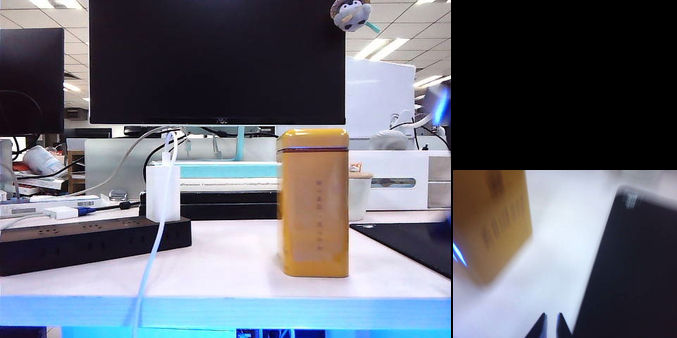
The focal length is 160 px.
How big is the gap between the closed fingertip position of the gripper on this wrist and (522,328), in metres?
0.056

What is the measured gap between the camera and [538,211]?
0.225 meters

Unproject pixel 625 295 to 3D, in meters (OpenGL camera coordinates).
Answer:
(0.057, -0.041, -0.158)

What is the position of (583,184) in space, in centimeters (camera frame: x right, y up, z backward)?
(2.9, 11.8, -27.5)

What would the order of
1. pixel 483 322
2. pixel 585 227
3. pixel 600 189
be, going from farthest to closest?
pixel 600 189
pixel 585 227
pixel 483 322

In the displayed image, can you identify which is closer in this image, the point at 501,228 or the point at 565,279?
the point at 501,228

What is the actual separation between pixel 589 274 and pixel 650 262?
74 millimetres

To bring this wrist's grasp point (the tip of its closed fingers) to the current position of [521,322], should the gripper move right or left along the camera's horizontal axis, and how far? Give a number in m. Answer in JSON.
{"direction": "left", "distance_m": 0.031}

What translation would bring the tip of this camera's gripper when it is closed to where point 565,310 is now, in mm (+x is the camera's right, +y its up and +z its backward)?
(8, -16, -51)

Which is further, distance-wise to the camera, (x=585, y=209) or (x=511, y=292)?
(x=585, y=209)

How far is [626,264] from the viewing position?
18.0cm

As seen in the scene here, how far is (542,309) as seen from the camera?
0.146 meters

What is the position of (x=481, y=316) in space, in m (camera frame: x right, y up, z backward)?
(-0.074, -0.054, -0.139)

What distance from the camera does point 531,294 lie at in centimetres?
15.3

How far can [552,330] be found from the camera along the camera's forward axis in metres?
0.136

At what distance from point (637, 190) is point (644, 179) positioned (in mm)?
25

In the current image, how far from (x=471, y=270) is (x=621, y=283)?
0.140 meters

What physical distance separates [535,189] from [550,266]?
0.483 ft

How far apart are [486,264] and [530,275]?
44mm

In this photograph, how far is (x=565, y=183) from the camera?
273 millimetres

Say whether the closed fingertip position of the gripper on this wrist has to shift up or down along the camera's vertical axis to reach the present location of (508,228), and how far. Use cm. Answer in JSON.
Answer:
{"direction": "up", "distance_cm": 6.0}

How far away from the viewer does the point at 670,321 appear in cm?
14.6

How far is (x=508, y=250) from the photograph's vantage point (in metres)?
0.158

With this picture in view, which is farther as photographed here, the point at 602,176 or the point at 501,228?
the point at 602,176

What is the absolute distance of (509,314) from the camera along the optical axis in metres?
0.141

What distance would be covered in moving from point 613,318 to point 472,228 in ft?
0.443

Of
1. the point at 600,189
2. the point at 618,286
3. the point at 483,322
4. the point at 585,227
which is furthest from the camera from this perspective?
the point at 600,189
